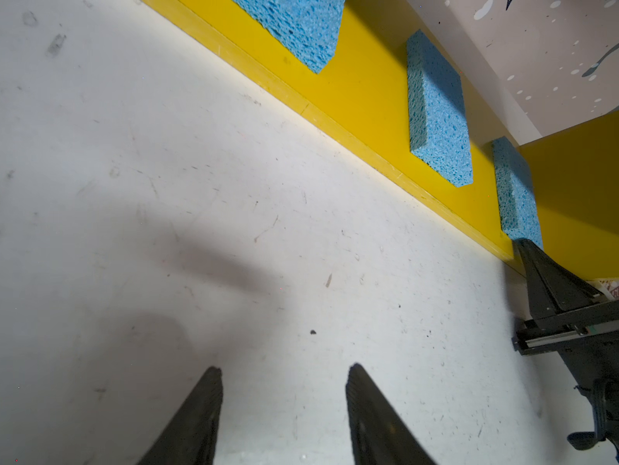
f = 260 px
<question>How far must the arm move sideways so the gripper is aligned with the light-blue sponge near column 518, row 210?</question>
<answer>I need to move sideways to line up with the light-blue sponge near column 518, row 210, and the move is 26.2 cm to the right.</answer>
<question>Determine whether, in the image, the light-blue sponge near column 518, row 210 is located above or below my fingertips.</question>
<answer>In the image, the light-blue sponge near column 518, row 210 is above the fingertips.</answer>
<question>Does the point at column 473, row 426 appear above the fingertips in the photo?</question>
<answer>No.</answer>
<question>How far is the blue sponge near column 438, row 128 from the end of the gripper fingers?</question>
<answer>The distance from the fingertips to the blue sponge near column 438, row 128 is 21.7 cm.</answer>
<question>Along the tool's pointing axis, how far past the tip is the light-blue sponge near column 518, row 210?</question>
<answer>Looking down the gripper's axis, the fingertips are behind the light-blue sponge near column 518, row 210 by 20.4 cm.</answer>
